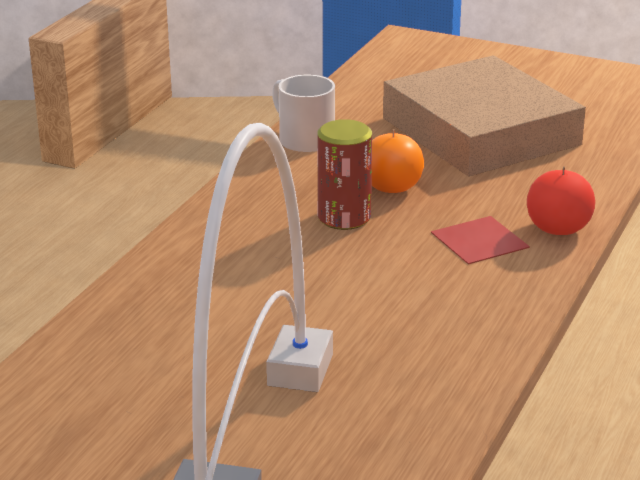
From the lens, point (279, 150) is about 1.29 metres away.
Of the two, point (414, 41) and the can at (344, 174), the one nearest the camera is the can at (344, 174).
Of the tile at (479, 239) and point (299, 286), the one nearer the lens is point (299, 286).
